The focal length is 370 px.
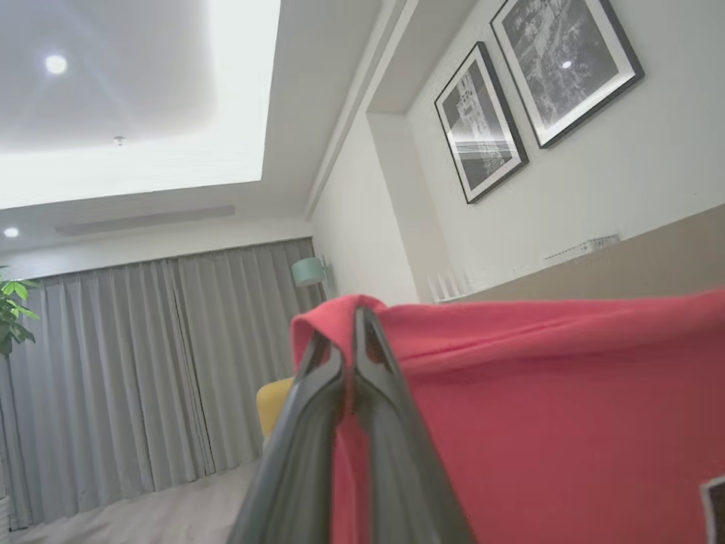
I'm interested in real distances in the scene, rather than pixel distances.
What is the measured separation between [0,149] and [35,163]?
20.9 cm

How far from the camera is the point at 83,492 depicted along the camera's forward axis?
274.1cm

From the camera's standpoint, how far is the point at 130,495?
2.834m

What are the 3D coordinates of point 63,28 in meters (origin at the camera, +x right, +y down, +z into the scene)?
(-1.367, -1.123, 1.606)

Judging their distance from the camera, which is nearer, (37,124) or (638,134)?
(638,134)

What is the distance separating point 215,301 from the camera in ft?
11.331

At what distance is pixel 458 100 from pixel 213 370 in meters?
2.906

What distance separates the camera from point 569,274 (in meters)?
1.154

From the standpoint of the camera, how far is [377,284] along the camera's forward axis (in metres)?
2.543

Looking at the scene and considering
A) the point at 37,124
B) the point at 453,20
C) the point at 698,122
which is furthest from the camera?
the point at 37,124

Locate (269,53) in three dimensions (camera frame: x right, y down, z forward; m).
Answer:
(-0.484, -1.145, 1.943)

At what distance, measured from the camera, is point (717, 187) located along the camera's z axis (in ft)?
3.303

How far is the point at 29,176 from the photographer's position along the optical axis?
7.974 ft

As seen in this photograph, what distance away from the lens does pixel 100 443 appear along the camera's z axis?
287.5 centimetres

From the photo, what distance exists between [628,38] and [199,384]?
11.604ft

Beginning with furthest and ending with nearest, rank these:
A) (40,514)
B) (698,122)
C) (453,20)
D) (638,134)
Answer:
(40,514)
(453,20)
(638,134)
(698,122)

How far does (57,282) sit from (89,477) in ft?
5.569

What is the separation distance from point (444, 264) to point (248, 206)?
6.958ft

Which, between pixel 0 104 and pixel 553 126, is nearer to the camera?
pixel 553 126

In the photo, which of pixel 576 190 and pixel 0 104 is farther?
pixel 0 104

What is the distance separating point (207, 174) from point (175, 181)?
24.1cm

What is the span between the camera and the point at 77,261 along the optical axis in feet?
10.326

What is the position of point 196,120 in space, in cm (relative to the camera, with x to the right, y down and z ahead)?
(-108.6, -99.3, 239.9)
